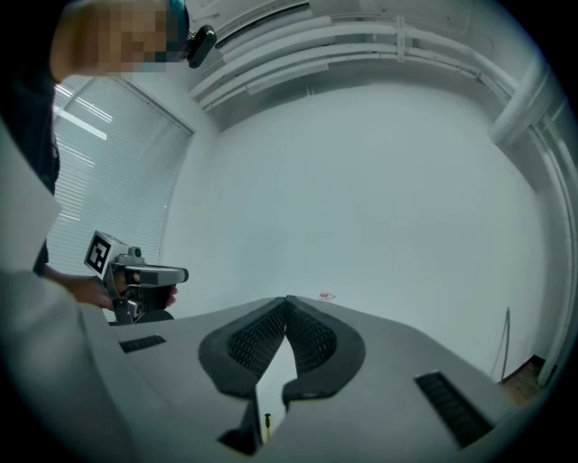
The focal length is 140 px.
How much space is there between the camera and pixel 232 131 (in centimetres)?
129.0

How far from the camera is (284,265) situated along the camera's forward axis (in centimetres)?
77.4

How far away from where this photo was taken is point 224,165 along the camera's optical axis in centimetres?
118.0

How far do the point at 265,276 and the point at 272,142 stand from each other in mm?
1031

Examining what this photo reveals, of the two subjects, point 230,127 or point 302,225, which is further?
point 230,127

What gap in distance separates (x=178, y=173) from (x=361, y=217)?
1.481m

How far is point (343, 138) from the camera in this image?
2.591 ft

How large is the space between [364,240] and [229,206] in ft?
3.189

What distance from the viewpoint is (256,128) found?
113.5 centimetres

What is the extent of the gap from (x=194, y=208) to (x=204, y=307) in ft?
2.911

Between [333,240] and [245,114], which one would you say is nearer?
[333,240]

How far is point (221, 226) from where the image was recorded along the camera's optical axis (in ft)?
3.345

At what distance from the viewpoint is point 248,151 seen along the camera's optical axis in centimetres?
109.6

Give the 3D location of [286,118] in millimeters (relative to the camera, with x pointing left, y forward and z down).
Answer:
(25, 1022, -991)

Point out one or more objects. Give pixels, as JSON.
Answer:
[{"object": "knife", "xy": [266, 421]}]

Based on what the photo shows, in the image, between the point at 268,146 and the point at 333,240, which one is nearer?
the point at 333,240

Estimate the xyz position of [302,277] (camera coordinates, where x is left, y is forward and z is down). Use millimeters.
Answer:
(-69, 723, 260)

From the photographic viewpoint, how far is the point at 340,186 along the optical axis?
0.743 m
